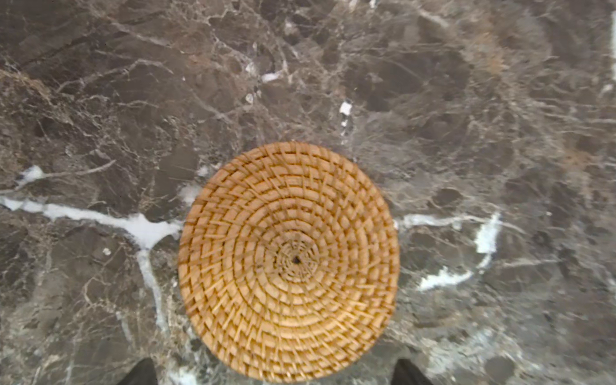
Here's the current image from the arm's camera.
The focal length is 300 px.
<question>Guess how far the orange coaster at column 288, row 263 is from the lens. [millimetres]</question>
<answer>142 millimetres.</answer>
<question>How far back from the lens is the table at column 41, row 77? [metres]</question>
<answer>0.131 metres.</answer>
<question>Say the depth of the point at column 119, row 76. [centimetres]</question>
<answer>13.8 centimetres.</answer>
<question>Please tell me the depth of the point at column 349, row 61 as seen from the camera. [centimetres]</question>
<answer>16.3 centimetres.</answer>
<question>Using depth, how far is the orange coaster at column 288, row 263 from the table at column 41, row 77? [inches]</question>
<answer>5.7 inches.</answer>
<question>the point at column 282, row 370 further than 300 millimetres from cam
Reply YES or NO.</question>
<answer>NO.</answer>
